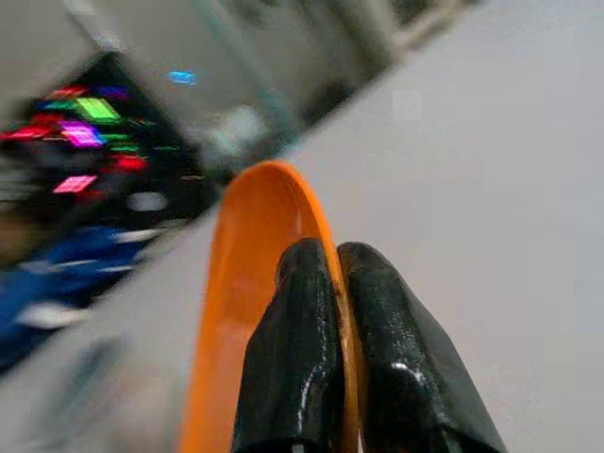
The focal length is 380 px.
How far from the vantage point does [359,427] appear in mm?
62

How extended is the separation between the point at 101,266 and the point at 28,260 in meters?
0.15

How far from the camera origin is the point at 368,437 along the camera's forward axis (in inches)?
2.37

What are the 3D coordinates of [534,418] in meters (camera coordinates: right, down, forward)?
(0.091, 0.077, 0.149)

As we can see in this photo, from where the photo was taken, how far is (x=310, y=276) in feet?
0.23

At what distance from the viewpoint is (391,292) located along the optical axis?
0.226ft

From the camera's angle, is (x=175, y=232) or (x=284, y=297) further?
(x=175, y=232)

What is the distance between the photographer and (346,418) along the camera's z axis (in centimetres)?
6.2

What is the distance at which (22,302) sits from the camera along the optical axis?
2.526ft

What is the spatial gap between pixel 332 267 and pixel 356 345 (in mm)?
18

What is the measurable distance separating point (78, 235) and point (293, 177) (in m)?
0.84

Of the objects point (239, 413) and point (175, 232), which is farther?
point (175, 232)

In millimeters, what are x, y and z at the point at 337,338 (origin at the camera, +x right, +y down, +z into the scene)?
(6, 19, 62)

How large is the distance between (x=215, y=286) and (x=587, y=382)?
0.19 m

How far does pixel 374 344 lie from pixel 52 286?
2.985 feet

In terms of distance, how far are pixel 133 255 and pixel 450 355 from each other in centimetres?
83.7

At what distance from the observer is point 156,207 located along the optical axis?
0.90 meters

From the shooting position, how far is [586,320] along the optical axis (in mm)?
166

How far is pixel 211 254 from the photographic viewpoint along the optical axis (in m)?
0.23

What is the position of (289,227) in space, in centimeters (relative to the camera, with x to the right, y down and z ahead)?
(-0.6, 0.3, 17.1)
